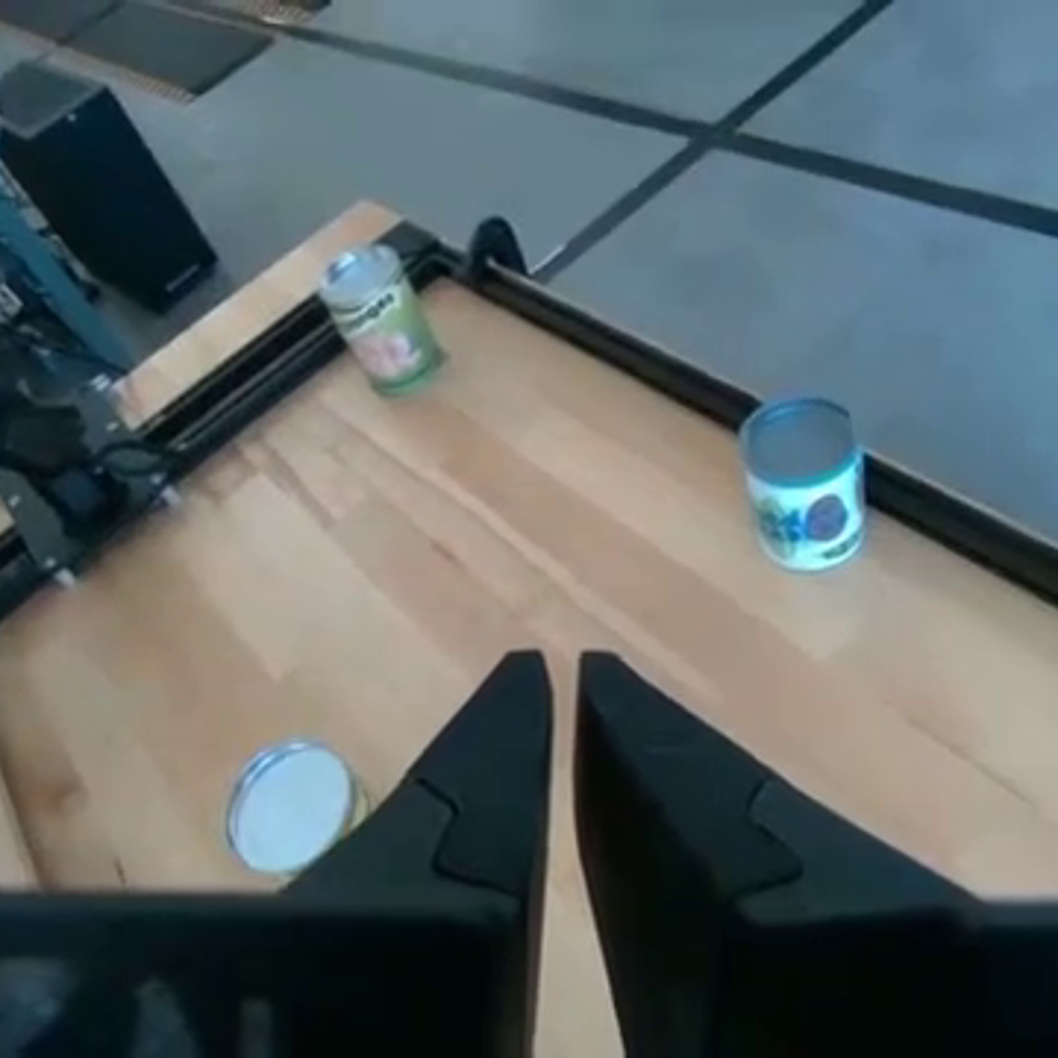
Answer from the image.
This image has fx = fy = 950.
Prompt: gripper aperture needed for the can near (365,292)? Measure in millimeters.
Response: Somewhere near 64 millimeters.

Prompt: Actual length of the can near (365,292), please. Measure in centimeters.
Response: It measures roughly 12 centimeters.

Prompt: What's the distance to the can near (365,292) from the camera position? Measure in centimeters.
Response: Close to 72 centimeters.

